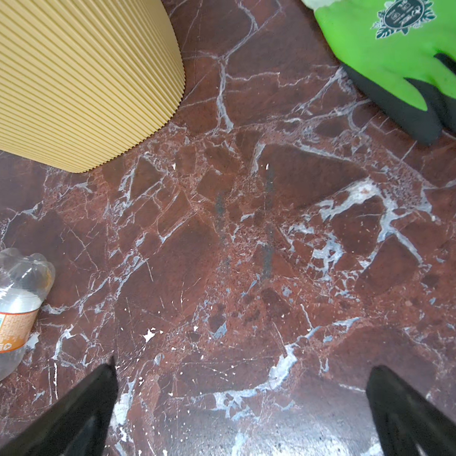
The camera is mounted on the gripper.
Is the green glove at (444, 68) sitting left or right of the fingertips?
right
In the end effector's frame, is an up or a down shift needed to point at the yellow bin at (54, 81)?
up
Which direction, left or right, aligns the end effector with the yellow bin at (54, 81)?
left
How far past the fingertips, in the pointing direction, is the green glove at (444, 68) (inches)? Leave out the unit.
6.4
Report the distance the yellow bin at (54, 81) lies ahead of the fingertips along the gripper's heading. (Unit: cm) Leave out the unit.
15.5
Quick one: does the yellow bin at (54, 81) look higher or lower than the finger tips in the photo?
higher
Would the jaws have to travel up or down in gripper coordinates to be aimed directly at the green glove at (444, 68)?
up
